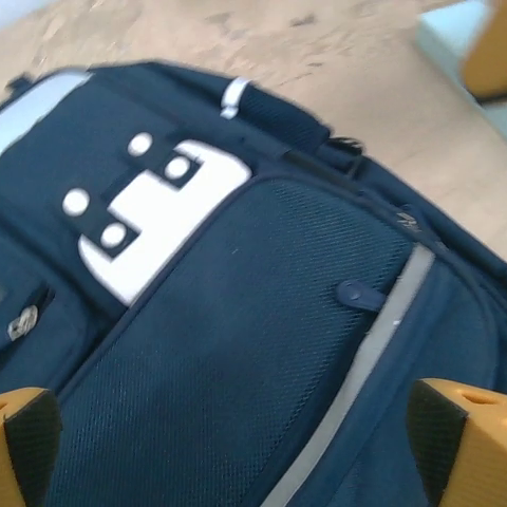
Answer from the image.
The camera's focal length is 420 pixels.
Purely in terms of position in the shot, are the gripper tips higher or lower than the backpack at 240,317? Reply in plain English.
In the shot, the gripper tips appear lower than the backpack at 240,317.
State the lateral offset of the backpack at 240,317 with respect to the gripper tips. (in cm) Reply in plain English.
It comes to 0.4 centimeters to the right.
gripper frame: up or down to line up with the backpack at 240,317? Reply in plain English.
Shift down.
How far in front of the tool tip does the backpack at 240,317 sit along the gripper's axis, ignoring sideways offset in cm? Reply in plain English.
10.5 centimeters along the approach axis.
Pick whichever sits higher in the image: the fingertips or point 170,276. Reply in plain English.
In the image, point 170,276 appears higher than the fingertips.
